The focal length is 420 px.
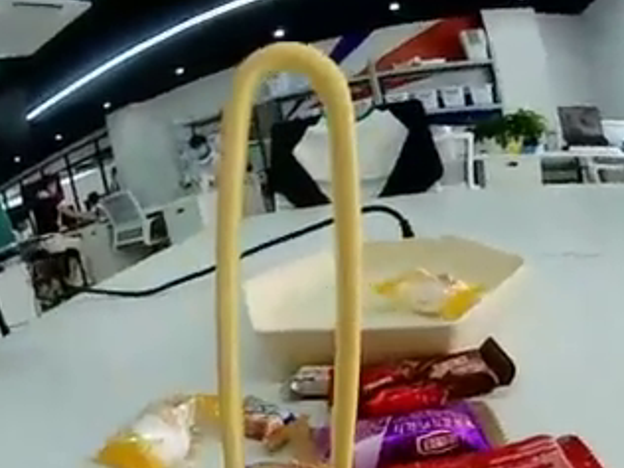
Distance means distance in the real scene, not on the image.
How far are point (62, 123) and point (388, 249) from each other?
6.045 meters

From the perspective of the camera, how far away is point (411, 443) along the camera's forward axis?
14.0 cm

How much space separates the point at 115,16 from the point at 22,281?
2.953 metres

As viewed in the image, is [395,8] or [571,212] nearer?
[571,212]

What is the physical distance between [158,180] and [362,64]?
3005mm

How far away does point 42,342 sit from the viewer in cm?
40.2

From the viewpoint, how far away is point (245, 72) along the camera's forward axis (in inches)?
2.78

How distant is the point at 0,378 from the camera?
31.6 centimetres

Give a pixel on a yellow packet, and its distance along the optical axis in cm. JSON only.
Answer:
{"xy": [149, 437], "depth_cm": 16.4}

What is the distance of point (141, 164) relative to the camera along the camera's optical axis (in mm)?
5218

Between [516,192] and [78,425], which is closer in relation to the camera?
[78,425]

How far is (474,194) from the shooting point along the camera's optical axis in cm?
85.7

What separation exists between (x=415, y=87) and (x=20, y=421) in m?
4.928

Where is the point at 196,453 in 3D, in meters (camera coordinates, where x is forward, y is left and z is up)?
(0.173, 0.055, -0.103)

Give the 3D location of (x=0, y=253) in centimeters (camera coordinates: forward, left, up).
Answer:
(140.8, 130.4, -1.1)

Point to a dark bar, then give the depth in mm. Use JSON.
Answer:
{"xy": [419, 374], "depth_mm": 192}

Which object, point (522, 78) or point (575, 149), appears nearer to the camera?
point (575, 149)

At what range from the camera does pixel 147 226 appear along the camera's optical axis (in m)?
3.475

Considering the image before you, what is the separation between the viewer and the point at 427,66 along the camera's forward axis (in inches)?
174.07

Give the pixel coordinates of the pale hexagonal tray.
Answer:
(312,318)
